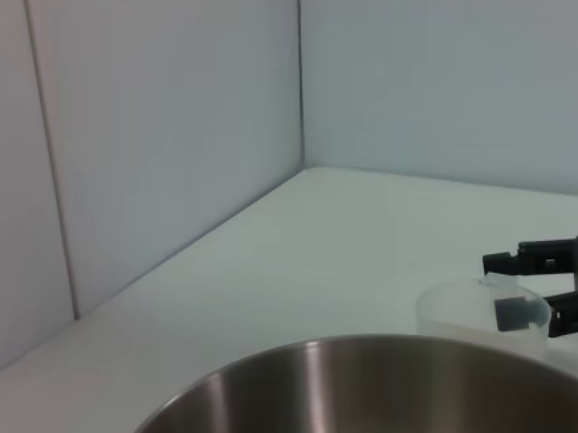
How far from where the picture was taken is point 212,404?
36.0cm

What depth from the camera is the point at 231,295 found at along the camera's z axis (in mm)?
633

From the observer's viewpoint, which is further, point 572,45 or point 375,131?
point 375,131

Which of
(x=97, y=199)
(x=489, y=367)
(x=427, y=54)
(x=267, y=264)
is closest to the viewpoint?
(x=489, y=367)

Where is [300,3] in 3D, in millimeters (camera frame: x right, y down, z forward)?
(12, -225, 862)

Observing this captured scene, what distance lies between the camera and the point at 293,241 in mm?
728

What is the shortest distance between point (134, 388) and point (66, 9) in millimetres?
258

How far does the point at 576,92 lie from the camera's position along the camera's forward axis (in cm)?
77.8

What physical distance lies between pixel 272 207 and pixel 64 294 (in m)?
0.28

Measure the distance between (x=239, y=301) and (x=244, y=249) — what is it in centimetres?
9.8

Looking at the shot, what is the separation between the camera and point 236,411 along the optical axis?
368 millimetres

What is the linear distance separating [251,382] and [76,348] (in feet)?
0.77

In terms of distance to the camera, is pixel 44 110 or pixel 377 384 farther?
pixel 44 110

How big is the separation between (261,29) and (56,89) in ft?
0.96

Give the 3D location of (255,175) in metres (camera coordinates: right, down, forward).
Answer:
(-0.035, -0.042, 0.824)

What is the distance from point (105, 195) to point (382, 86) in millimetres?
362

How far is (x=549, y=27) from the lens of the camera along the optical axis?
2.517 feet

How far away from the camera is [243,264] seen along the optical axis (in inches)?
27.04

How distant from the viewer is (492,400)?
379mm

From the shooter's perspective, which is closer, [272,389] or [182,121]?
[272,389]

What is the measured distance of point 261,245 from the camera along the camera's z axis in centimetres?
72.1

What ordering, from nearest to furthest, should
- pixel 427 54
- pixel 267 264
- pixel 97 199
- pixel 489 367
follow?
pixel 489 367, pixel 97 199, pixel 267 264, pixel 427 54

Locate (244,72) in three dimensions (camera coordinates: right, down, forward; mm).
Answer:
(-43, -138, 776)
